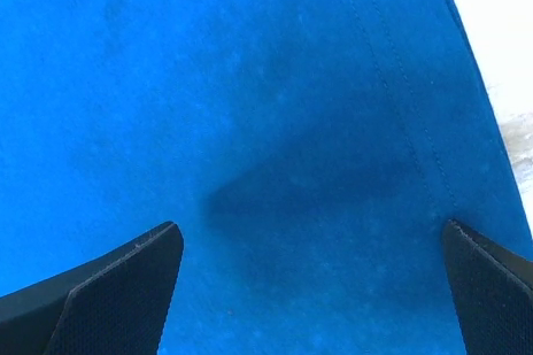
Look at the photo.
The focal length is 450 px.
- the blue cloth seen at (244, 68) lateral offset from the fingertips: left 2.1 cm
- the blue cloth camera depth: 14.8 cm
